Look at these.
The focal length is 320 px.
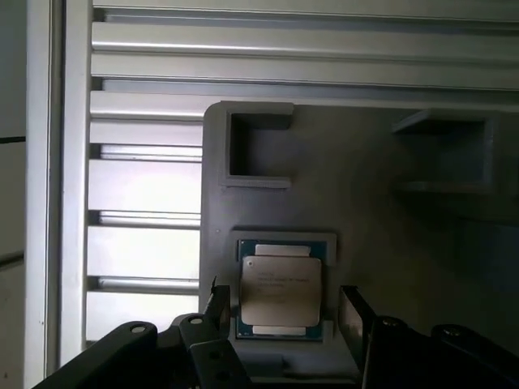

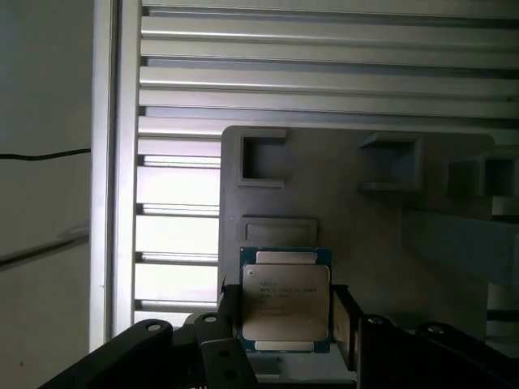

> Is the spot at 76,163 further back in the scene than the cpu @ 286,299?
yes
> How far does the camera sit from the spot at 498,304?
I'd say 26.2 centimeters.
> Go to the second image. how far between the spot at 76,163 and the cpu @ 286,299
Straight line: 114.2 centimeters.
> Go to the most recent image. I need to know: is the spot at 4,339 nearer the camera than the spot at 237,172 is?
no
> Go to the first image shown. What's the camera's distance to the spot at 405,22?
Its depth is about 18.6 centimeters.
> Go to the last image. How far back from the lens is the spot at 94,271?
Close to 25.9 centimeters.
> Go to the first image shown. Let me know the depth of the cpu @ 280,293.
Approximately 16.9 centimeters.
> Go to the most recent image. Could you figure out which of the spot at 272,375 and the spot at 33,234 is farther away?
Farther: the spot at 33,234
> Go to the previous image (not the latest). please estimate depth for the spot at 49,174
I'd say 18.8 centimeters.
